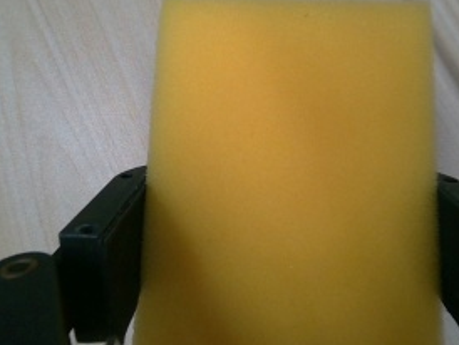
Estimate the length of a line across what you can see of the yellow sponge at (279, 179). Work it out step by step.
Physical span: about 6.7 cm
Edges: (148, 179), (434, 179)
Apparent span = 434 - 148 = 286 px
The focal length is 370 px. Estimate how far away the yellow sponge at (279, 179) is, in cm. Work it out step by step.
Distance from the camera = focal length * physical span / apparent span = 370 * 6.7 / 286 = 8.7 cm
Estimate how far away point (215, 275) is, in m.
0.081
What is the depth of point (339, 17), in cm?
8.7
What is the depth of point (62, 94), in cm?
14.6
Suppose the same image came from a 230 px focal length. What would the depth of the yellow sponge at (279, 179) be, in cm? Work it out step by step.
Distance from the camera = focal length * physical span / apparent span = 230 * 6.7 / 286 = 5.4 cm
